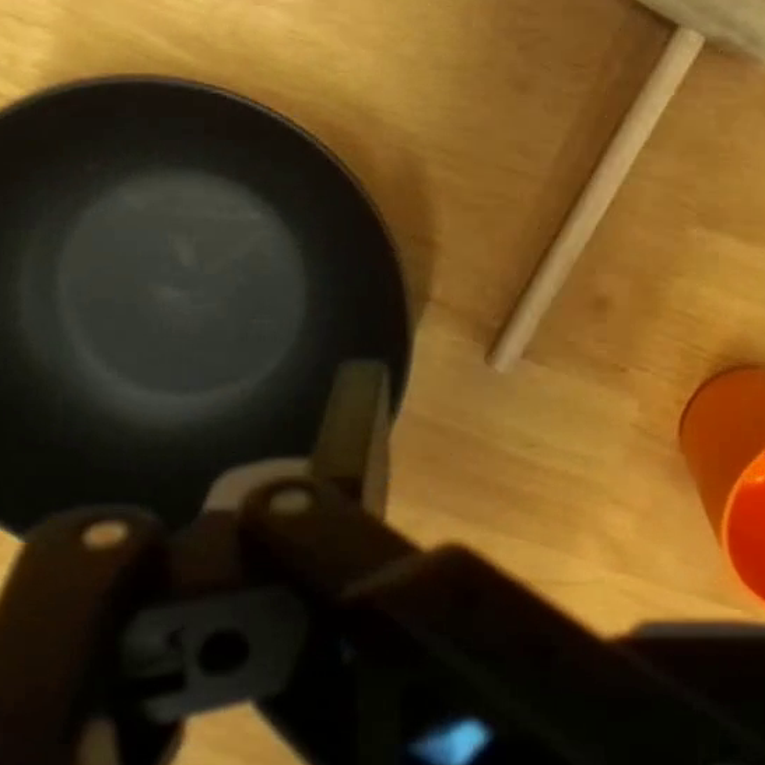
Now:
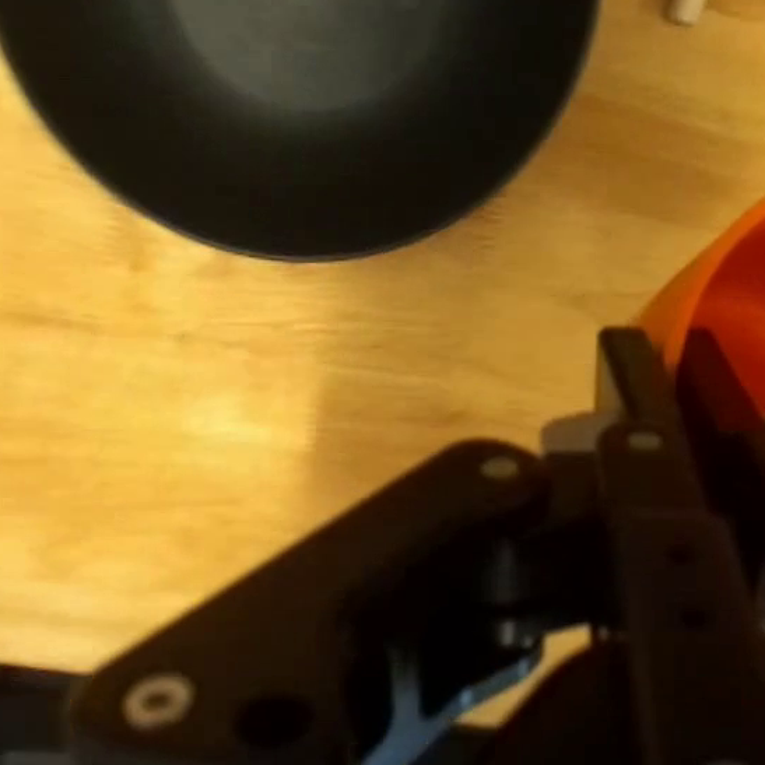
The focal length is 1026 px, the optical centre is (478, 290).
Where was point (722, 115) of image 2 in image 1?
[529, 442]
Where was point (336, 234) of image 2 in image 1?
hidden
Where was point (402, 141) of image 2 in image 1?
[243, 441]
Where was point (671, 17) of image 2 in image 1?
[492, 360]
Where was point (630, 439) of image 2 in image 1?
on the gripper
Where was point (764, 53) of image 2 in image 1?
[570, 398]
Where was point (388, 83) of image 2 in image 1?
[240, 385]
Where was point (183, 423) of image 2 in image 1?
hidden
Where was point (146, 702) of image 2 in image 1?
on the gripper
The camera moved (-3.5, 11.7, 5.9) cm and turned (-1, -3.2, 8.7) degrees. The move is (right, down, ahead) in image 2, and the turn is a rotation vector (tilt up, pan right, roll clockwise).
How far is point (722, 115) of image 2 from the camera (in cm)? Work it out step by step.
In image 1: (529, 442)
Lens distortion: small
Corrected for the turn = (529, 442) rotated by (1, 3.2, -8.7) degrees = (607, 411)
Shift in y = 411 - 115 = 296 px
Pixels from centre = 411 - 290 = 121 px
Depth = (focal length × move down - pixels from centre × move ahead) / shift = (1026 × 11.7 - 121 × 5.9) / 296 = (12004.2 - 713.9) / 296 = 11290.3 / 296 = 38.1 cm
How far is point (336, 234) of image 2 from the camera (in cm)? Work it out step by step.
In image 1: hidden, so can't triangulate
Depth by eye ≈ 32.4 cm
